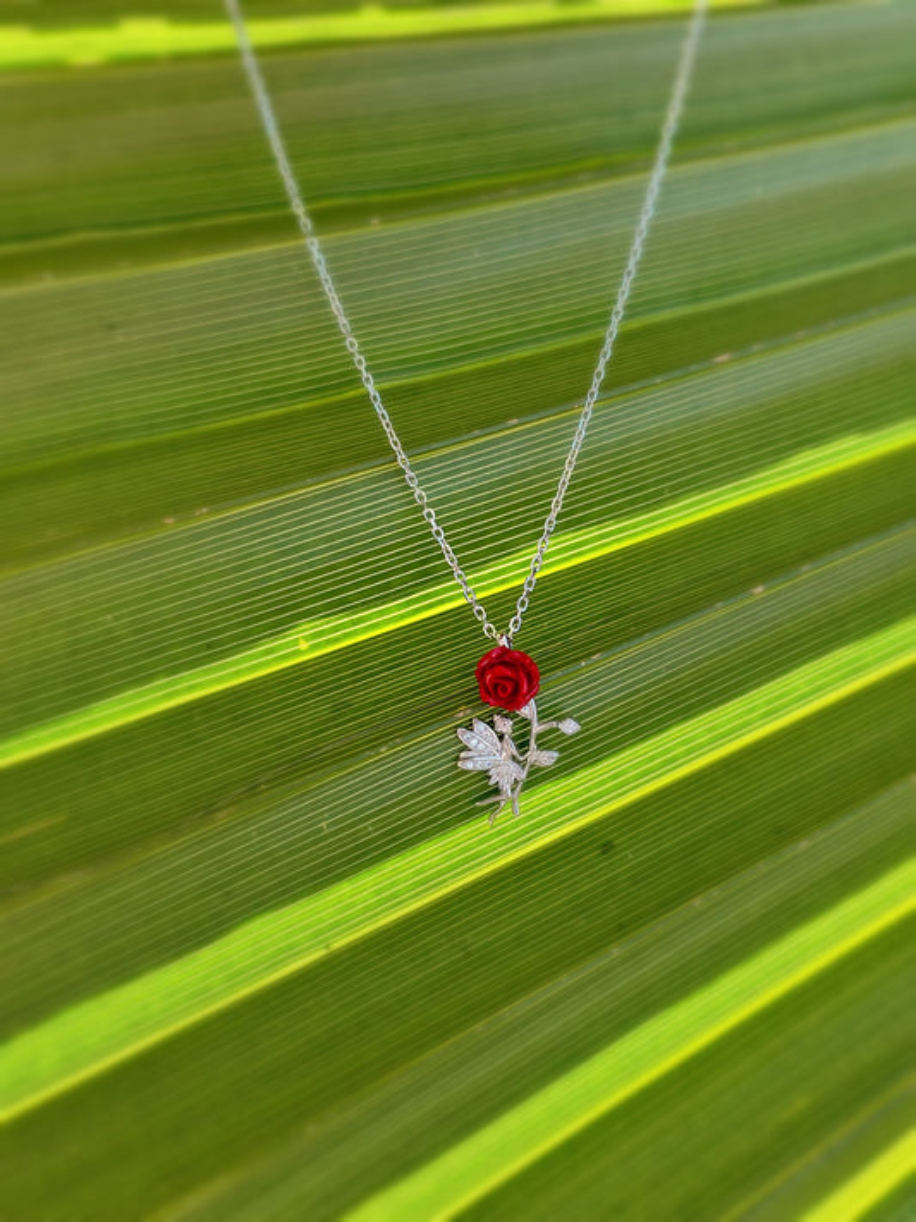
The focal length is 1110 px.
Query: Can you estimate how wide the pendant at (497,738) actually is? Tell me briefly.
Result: The pendant at (497,738): about 0.7 in.
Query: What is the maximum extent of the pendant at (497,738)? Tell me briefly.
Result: Approximately 1.1 in.
